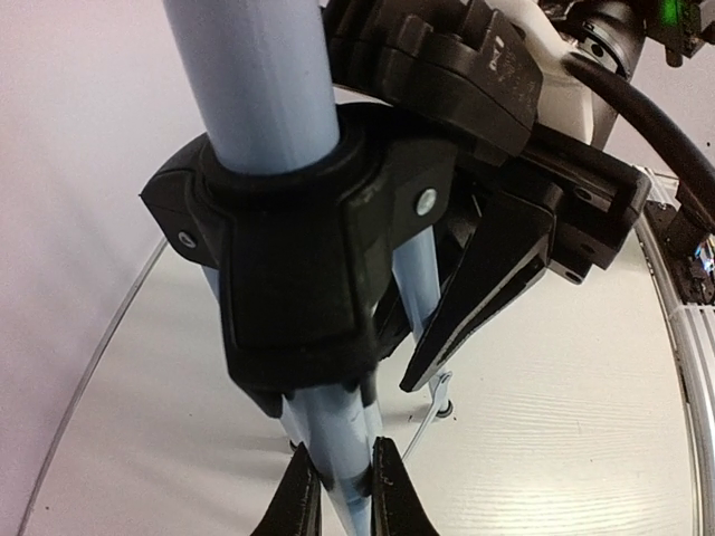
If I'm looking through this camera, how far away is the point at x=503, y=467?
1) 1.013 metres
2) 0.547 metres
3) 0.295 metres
3
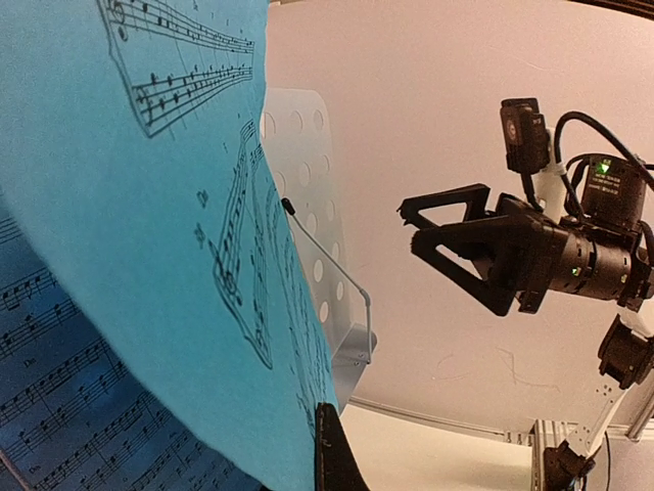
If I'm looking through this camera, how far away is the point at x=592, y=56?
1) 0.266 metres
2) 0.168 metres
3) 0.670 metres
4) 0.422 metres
4
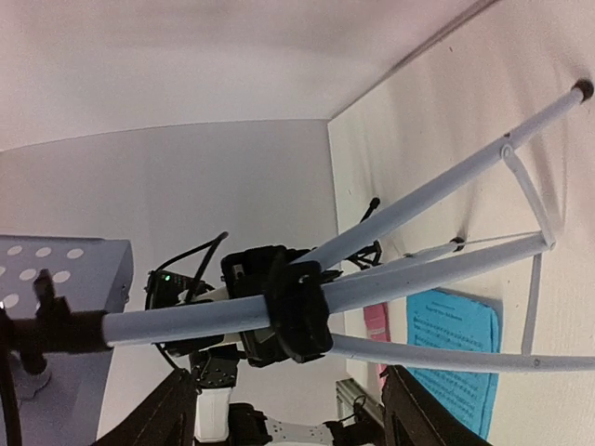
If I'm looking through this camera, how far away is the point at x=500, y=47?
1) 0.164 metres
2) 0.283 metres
2
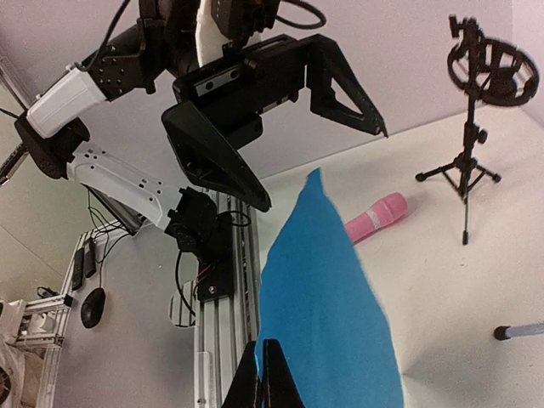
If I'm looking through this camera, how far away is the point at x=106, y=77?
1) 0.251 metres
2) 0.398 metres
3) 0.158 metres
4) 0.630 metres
1
